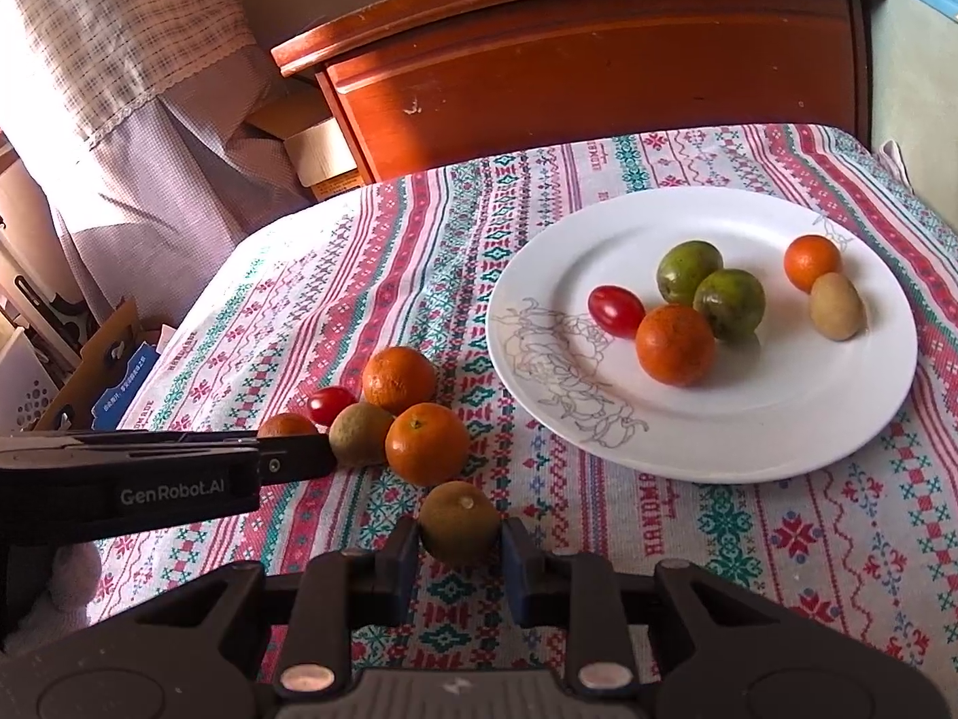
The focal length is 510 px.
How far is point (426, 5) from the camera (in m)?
0.272
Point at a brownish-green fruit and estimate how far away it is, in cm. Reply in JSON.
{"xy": [461, 522], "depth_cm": 13.6}
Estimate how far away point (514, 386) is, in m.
0.194
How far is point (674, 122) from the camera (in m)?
0.314
